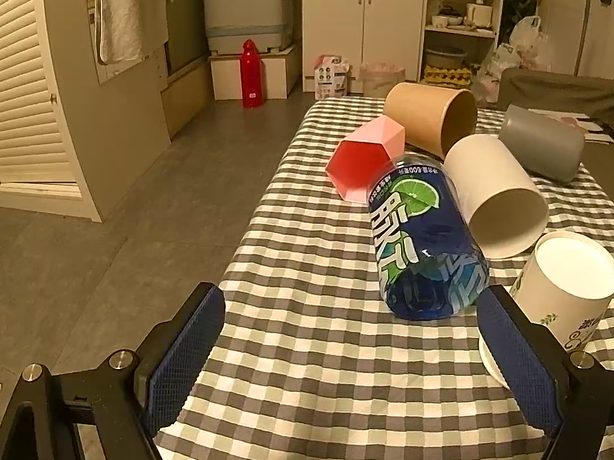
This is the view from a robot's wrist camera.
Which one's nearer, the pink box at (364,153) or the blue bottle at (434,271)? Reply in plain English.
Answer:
The blue bottle is in front.
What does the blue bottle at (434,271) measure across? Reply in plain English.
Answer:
5.8 centimetres or so.
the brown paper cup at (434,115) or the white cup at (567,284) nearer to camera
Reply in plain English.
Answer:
The nearer one is the white cup.
